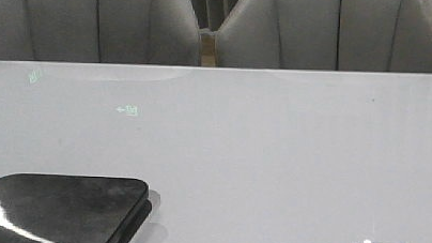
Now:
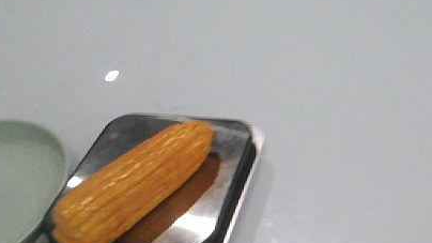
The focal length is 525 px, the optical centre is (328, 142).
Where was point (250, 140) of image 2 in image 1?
[144, 196]
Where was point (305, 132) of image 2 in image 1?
[206, 200]
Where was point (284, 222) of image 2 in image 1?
out of view
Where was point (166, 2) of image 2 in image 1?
[80, 99]
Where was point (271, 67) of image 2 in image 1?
[179, 150]
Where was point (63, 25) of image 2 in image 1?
out of view
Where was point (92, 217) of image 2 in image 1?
out of view
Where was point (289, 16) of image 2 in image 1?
[203, 113]
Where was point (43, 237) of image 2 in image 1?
out of view
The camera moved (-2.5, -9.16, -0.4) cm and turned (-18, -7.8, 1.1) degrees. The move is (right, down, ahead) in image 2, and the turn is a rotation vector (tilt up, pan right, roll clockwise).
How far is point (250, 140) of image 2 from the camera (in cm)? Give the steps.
Match in image 1: (144, 196)
Lens distortion: small
Corrected for the turn = (144, 196) rotated by (18, 7.8, -1.1) degrees = (219, 33)
Shift in y = 33 - 140 = -107 px
Pixels from centre = 33 - 142 = -109 px
Depth = (focal length * move down - pixels from centre * move ahead) / shift = (525 * (-9.16) - (-109) * (-0.4)) / (-107) = (-4809 - 43.6) / (-107) = -4852.6 / (-107) = 45.4 cm
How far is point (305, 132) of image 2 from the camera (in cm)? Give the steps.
Match in image 1: (206, 200)
Lens distortion: small
Corrected for the turn = (206, 200) rotated by (18, 7.8, -1.1) degrees = (278, 35)
Shift in y = 35 - 132 = -97 px
Pixels from centre = 35 - 142 = -107 px
Depth = (focal length * move down - pixels from centre * move ahead) / shift = (525 * (-9.16) - (-107) * (-0.4)) / (-97) = (-4809 - 42.8) / (-97) = -4851.8 / (-97) = 50.0 cm
